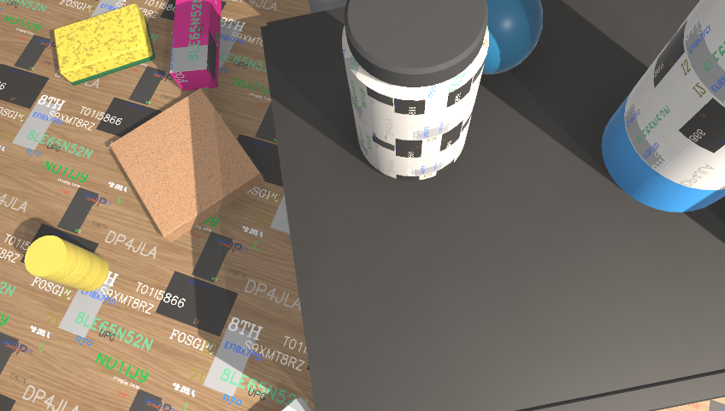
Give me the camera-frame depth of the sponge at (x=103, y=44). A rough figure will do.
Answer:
24 inches.
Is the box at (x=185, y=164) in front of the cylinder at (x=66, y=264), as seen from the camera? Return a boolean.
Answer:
False
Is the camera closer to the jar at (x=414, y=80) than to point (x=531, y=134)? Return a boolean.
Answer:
True
